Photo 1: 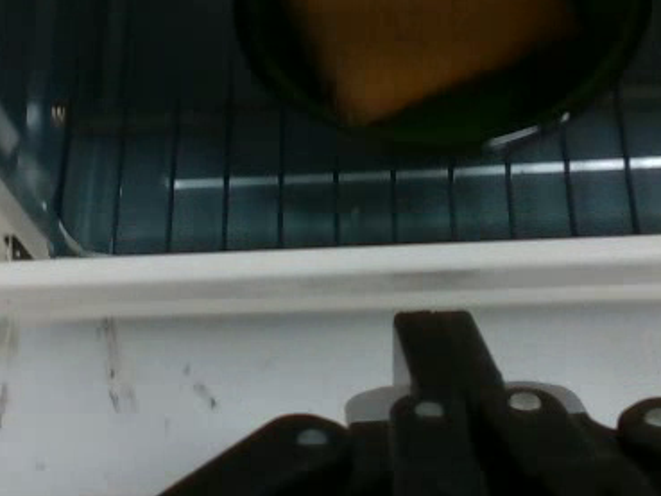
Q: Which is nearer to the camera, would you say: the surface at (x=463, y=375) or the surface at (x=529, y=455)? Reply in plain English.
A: Of the surface at (x=463, y=375) and the surface at (x=529, y=455), the shallower in depth is the surface at (x=529, y=455).
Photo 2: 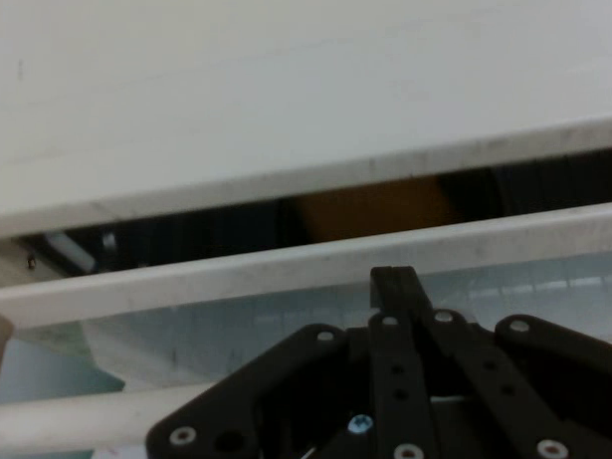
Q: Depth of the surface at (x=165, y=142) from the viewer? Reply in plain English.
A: As far as I can tell, the surface at (x=165, y=142) is 21.9 centimetres from the camera.
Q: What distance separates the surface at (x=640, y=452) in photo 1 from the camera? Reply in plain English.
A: The depth of the surface at (x=640, y=452) in photo 1 is 14.2 centimetres.
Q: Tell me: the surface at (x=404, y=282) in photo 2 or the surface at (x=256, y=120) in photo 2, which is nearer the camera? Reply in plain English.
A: Between the surface at (x=404, y=282) in photo 2 and the surface at (x=256, y=120) in photo 2, the lens is nearest to the surface at (x=404, y=282) in photo 2.
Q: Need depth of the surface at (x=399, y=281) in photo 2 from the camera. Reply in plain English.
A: The range from the camera to the surface at (x=399, y=281) in photo 2 is 17.7 centimetres.
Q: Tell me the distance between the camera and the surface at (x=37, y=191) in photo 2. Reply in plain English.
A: The range from the camera to the surface at (x=37, y=191) in photo 2 is 22.1 centimetres.
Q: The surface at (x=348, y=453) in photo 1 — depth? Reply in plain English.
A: The estimated depth of the surface at (x=348, y=453) in photo 1 from the camera is 13.8 centimetres.
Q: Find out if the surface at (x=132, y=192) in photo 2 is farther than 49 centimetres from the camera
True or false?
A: False
